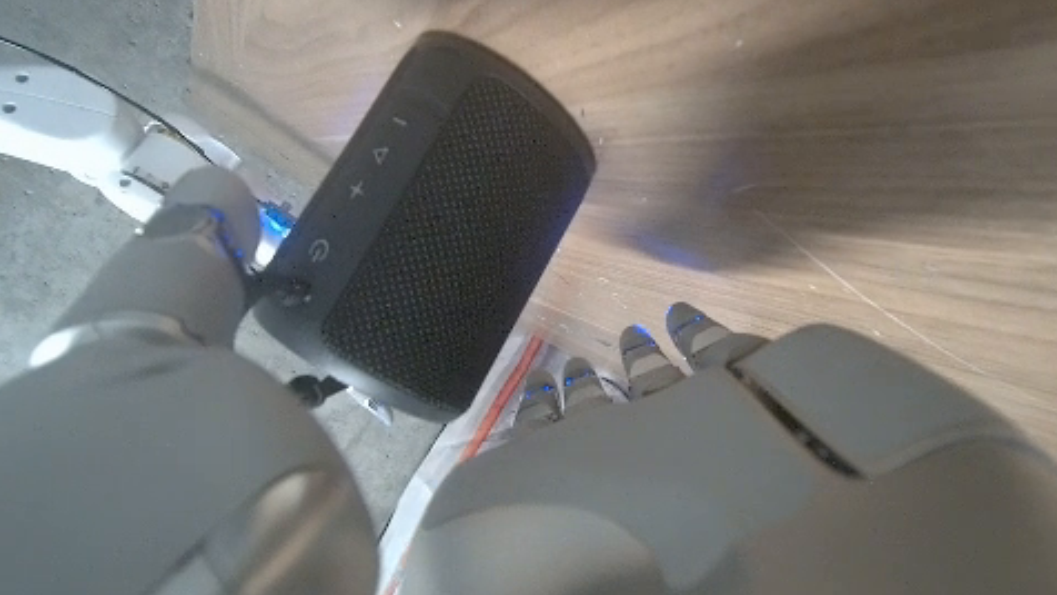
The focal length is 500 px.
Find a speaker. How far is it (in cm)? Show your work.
Location: (438, 225)
Edges: (338, 380), (535, 80)
Size in the image = sqrt((535 - 338)**2 + (380 - 80)**2) = 359 px
Actual size ~ 10.1 cm
Depth = focal length * actual size / size in the image = 500 * 10.1 / 359 = 14.1 cm
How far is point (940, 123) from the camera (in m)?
0.093
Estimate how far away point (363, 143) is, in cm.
15.2
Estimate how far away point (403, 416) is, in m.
1.141
